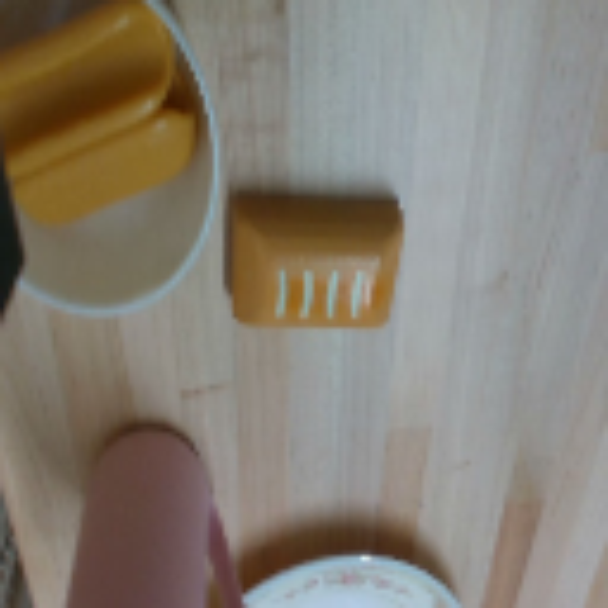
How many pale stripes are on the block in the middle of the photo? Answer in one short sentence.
There are four pale stripes on it.
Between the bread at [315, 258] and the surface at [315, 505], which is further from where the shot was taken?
surface at [315, 505]
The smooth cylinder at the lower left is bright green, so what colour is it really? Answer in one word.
Pink
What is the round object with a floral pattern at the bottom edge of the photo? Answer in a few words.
A white dish
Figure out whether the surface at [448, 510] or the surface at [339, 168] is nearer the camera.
surface at [339, 168]
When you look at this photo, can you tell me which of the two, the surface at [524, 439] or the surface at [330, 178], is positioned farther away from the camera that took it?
surface at [524, 439]
